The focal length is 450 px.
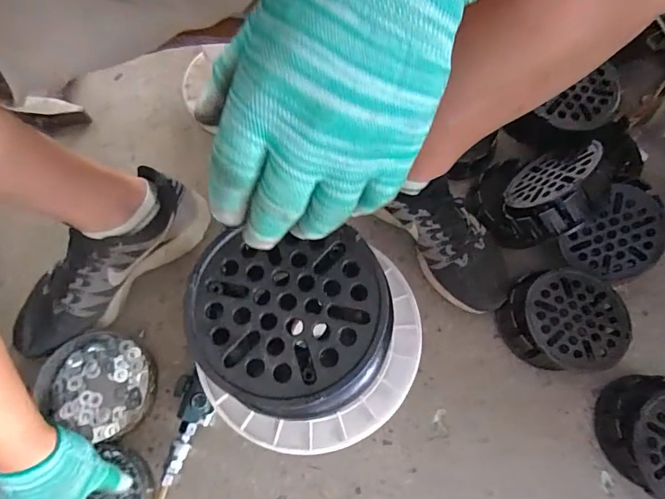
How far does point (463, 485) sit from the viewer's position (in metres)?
0.54

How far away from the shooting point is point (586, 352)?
1.812 ft

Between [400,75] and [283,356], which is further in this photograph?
[283,356]

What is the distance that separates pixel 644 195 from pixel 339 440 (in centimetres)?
50.0

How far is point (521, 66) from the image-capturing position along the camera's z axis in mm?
377

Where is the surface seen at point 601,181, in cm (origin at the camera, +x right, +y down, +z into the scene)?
(32.6, -8.2, 53.3)

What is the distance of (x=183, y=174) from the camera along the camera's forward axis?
0.73 meters

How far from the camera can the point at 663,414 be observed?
50.9cm

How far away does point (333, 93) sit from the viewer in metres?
0.18

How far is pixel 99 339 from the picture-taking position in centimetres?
61.2

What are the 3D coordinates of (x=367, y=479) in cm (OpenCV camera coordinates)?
(4.3, 27.6, 54.5)

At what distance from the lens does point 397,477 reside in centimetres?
54.6

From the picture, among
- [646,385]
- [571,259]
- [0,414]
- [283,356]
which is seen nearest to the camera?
[283,356]

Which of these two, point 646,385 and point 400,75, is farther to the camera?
point 646,385

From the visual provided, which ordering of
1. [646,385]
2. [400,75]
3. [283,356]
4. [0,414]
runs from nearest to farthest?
[400,75]
[283,356]
[0,414]
[646,385]

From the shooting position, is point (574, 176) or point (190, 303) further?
point (574, 176)

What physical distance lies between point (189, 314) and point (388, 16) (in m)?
0.22

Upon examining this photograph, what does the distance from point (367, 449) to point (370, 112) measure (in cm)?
47.6

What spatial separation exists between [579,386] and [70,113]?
85.5cm

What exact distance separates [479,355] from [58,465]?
18.76 inches

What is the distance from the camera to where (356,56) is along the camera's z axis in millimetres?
182

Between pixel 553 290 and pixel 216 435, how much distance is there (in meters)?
0.47

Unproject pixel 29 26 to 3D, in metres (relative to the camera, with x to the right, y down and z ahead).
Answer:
(-0.243, -0.179, 0.382)
